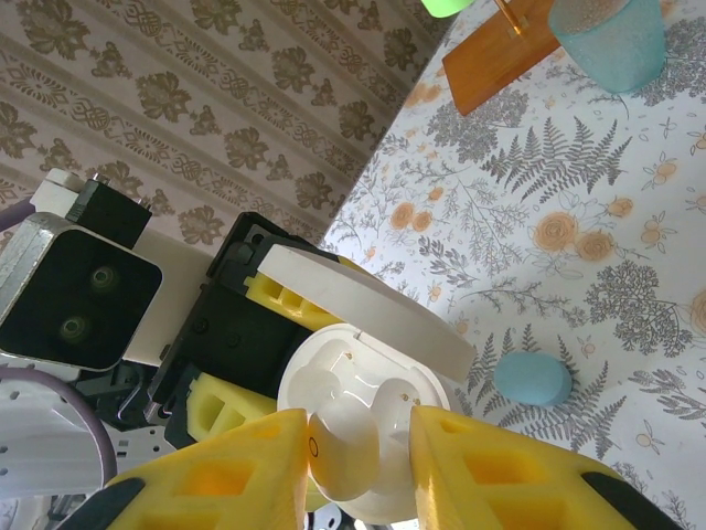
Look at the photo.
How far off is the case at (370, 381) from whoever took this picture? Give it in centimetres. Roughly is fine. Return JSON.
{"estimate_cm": 11}
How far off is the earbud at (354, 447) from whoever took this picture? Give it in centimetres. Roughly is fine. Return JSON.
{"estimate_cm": 10}
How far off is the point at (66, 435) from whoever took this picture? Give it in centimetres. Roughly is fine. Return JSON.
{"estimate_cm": 36}
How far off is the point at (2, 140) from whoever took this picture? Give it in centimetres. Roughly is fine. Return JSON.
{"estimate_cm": 53}
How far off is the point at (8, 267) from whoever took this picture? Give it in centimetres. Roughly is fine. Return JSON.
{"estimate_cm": 13}
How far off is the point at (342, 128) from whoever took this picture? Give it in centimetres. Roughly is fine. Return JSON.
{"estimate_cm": 74}
